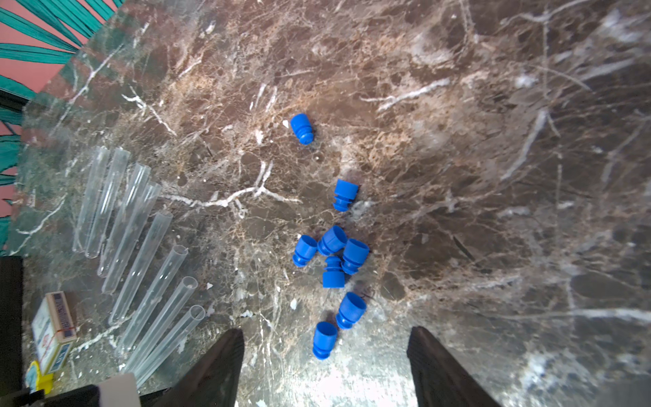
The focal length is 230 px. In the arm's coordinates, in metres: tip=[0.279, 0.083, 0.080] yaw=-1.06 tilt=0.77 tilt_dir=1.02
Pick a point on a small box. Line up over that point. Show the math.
Small box: pixel (54, 326)
Spot straight below the gripper: (363, 309)
Error right in the picture ≈ -0.438 m
Error up in the picture ≈ -0.059 m
Picture right, in the arm's axes = (cos(yaw), sin(yaw)) = (cos(-1.06), sin(-1.06)) = (0.489, -0.872)
Picture up, in the arm's axes = (-sin(yaw), cos(yaw)) = (0.872, 0.489)
Move = error right * picture right + error up * picture up = -0.438 * (0.489, -0.872) + (-0.059) * (0.872, 0.489) = (-0.266, 0.353) m
New position = tip + move = (0.279, 0.083) + (-0.266, 0.353) = (0.013, 0.436) m
Length of the move = sqrt((-0.266)^2 + 0.353^2) = 0.442 m
Lined up to begin with (within 0.02 m)? 0.442 >= 0.02, so no
